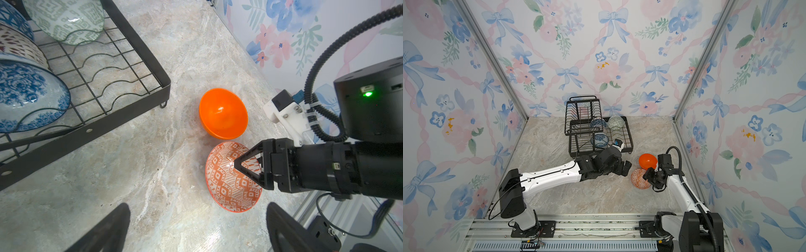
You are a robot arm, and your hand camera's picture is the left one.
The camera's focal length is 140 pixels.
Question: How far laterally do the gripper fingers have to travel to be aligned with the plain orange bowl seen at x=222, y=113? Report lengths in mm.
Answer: Approximately 64 mm to the right.

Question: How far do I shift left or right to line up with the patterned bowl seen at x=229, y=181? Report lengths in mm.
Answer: Best guess: 65 mm to the right.

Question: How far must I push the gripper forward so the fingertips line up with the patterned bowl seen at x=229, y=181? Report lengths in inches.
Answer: The patterned bowl seen at x=229, y=181: 5.9 in.

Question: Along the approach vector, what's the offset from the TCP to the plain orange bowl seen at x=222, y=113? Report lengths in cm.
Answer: It's 26.3 cm.

